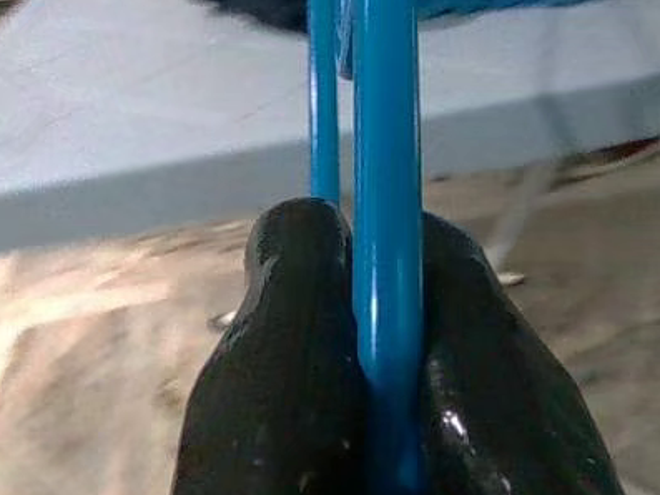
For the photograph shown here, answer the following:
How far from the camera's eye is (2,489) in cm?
103.4

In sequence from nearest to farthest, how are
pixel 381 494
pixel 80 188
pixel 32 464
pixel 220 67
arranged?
pixel 381 494
pixel 80 188
pixel 220 67
pixel 32 464

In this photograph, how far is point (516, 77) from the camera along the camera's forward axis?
383mm

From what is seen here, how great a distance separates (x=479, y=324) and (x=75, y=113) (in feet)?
1.29

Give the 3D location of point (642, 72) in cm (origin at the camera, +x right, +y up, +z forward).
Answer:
(17.5, 9.8, 37.3)

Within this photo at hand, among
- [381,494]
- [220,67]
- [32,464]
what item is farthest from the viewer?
[32,464]

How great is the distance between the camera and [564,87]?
0.37 m

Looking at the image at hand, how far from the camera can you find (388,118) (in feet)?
0.22

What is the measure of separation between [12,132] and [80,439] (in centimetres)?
82.1

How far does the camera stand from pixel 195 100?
0.40 meters

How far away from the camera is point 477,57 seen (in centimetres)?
41.0

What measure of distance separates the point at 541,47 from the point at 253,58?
187 millimetres

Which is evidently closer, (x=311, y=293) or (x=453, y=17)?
(x=311, y=293)

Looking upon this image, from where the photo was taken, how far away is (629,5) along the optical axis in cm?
45.8

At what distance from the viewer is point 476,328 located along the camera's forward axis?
2.57 inches

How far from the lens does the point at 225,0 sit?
493 mm

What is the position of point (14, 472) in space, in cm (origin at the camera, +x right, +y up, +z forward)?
(-48.5, -34.4, 105.6)

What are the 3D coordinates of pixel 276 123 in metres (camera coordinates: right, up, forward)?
(-0.029, 0.068, 0.367)

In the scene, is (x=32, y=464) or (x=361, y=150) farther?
(x=32, y=464)

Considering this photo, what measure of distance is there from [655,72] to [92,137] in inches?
12.55

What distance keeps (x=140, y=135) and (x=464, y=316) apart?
0.34 m

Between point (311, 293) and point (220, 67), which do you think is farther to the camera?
point (220, 67)

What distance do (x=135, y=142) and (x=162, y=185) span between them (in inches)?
1.40
